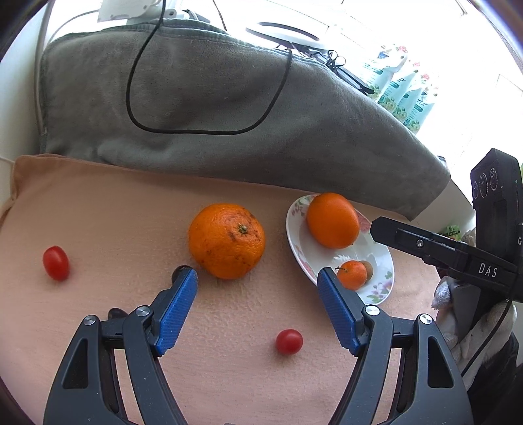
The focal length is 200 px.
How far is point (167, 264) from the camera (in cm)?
17.6
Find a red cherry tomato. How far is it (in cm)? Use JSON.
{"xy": [289, 340], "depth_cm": 14.7}
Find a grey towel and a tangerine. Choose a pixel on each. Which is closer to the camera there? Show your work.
Grey towel: at (326, 138), depth ≈ 22.5 cm
Tangerine: at (226, 235), depth ≈ 16.2 cm
Depths: 16.2 < 22.5
Closer: tangerine
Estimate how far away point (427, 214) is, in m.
0.46
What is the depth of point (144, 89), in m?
0.15
